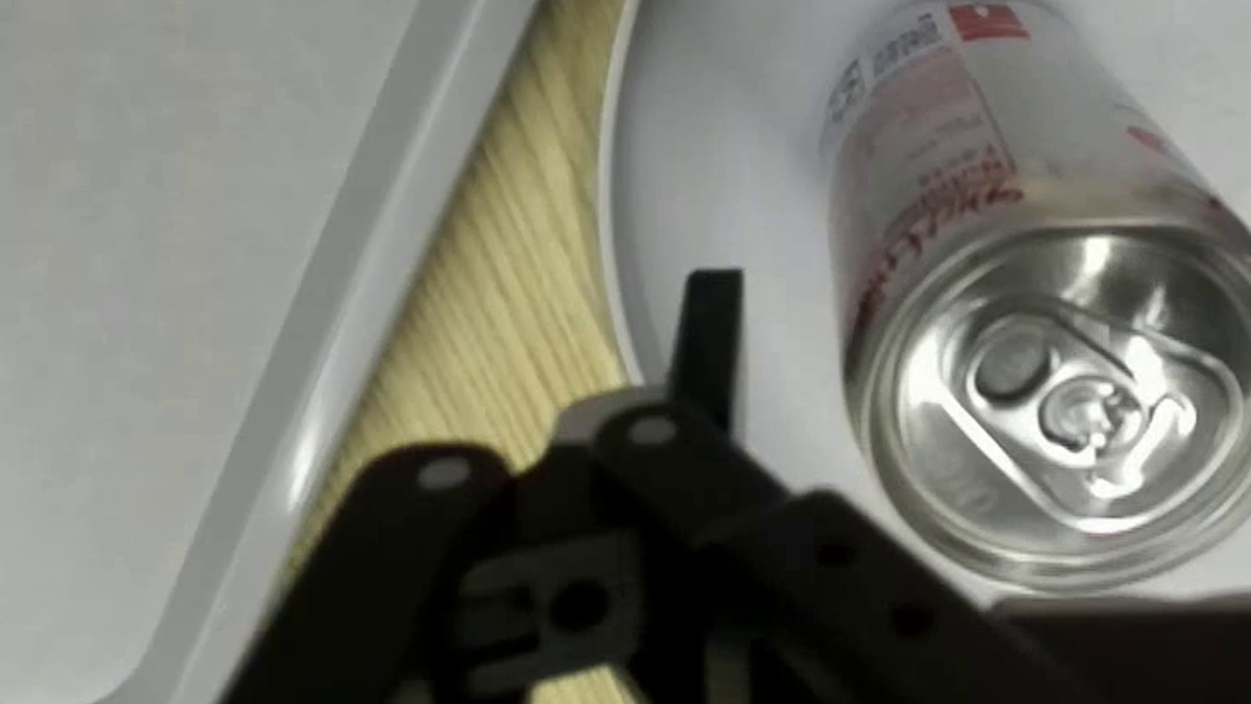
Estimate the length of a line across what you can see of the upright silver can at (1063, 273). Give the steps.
Physical size ≈ 5.5 cm
Endpoints: (863, 451), (1187, 164)
Size in pixels = √((1187 - 863)² + (451 - 164)²) = 433 px
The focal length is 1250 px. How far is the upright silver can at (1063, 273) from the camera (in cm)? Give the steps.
Depth = focal length × physical size / size in pixels = 1250 × 5.5 / 433 = 15.9 cm
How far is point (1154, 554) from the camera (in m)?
0.16
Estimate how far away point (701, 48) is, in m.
0.23
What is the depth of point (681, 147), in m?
0.24
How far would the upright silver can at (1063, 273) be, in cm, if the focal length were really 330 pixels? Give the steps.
Depth = focal length × physical size / size in pixels = 330 × 5.5 / 433 = 4.2 cm
